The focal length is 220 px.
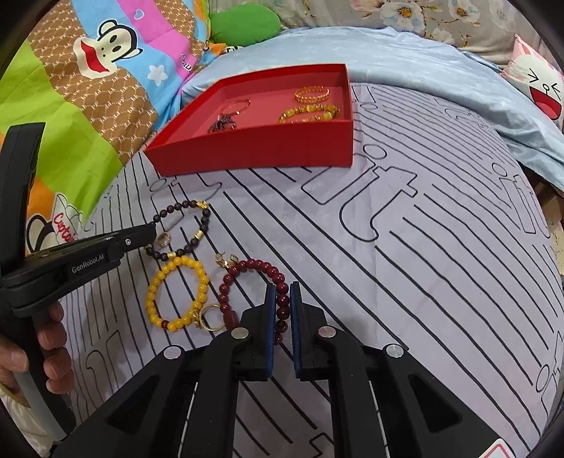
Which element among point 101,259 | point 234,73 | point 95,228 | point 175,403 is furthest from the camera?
point 234,73

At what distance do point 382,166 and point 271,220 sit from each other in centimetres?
11.9

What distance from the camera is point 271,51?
460 millimetres

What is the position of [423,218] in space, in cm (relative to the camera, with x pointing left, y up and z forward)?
(-11.3, 1.5, 15.0)

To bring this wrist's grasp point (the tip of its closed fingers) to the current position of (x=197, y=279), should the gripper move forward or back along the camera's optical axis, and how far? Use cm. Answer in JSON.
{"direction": "forward", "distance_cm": 3.5}

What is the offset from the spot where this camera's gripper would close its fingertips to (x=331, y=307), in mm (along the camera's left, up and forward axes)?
(-30, -9, 4)

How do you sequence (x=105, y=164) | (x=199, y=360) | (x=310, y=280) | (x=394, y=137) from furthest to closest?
1. (x=105, y=164)
2. (x=394, y=137)
3. (x=310, y=280)
4. (x=199, y=360)

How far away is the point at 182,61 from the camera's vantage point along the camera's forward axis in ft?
1.343

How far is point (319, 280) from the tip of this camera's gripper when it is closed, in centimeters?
2.9

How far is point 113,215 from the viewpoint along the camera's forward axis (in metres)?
0.242

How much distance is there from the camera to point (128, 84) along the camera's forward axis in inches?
11.38

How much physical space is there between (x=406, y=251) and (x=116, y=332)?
0.857 ft

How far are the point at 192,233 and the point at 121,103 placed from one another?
0.386 meters

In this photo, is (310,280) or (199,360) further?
(310,280)

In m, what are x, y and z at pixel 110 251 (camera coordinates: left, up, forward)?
(0.106, -0.009, 0.103)

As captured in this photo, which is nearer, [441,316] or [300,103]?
[441,316]

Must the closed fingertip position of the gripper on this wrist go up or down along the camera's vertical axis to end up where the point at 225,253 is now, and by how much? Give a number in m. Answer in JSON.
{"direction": "up", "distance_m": 0.023}

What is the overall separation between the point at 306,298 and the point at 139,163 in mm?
354

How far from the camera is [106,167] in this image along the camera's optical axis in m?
0.292

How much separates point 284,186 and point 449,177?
0.550ft

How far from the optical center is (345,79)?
0.258m

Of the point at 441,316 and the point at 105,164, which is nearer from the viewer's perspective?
the point at 441,316

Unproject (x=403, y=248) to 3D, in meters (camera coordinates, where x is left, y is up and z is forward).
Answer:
(-0.087, -0.008, 0.141)

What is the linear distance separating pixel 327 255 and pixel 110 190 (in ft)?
1.207

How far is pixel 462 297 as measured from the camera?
0.363ft

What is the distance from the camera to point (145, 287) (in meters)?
0.170

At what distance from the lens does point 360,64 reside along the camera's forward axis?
1.011 ft
